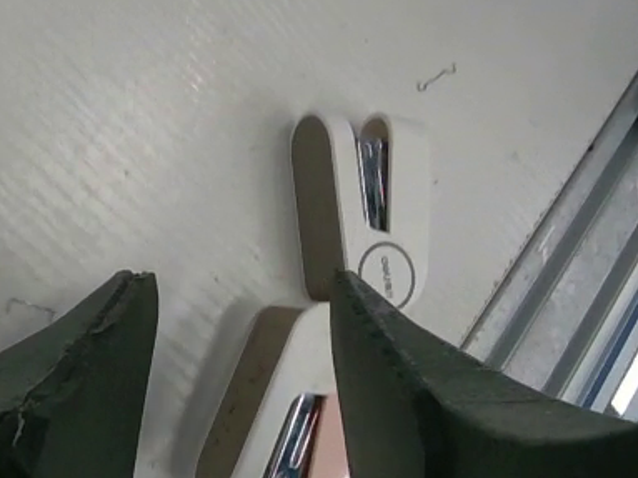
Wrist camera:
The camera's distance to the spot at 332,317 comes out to 14.9 cm.
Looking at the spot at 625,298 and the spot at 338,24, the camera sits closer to the spot at 338,24.
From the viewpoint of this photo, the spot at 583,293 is 28.4 cm away.
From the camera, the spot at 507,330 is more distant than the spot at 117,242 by 7.6 cm.
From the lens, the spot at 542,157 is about 27.2 cm away.
